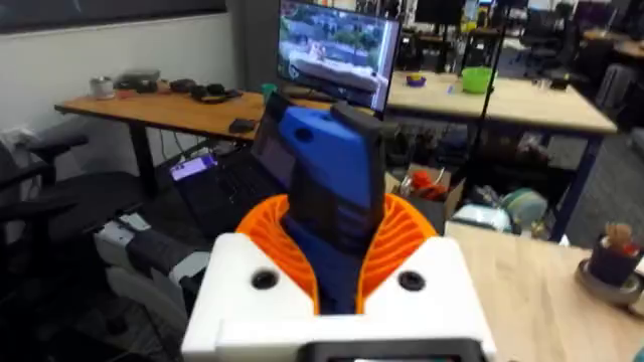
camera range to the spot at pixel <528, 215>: 1.1 meters
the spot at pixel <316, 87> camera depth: 1.7 meters
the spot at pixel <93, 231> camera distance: 0.5 meters
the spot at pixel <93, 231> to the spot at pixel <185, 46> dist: 2.7 meters
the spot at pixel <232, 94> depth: 2.1 meters
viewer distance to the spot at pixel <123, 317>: 1.7 meters
